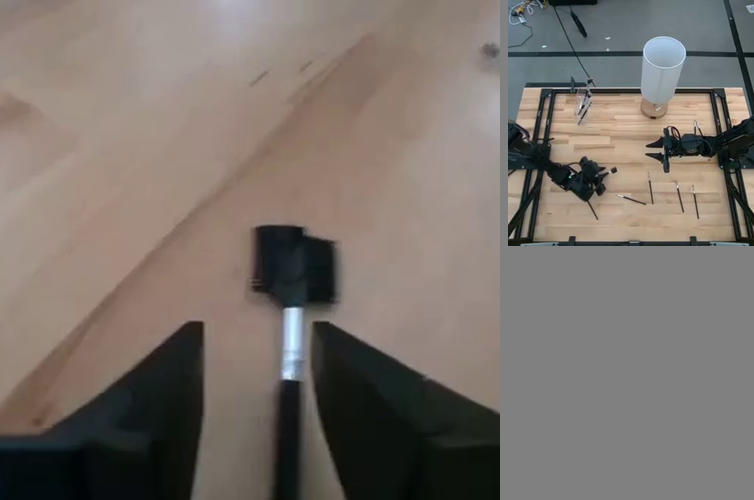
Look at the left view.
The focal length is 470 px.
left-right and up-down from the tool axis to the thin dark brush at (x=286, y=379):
Right 0.3 inches, down 0.5 inches
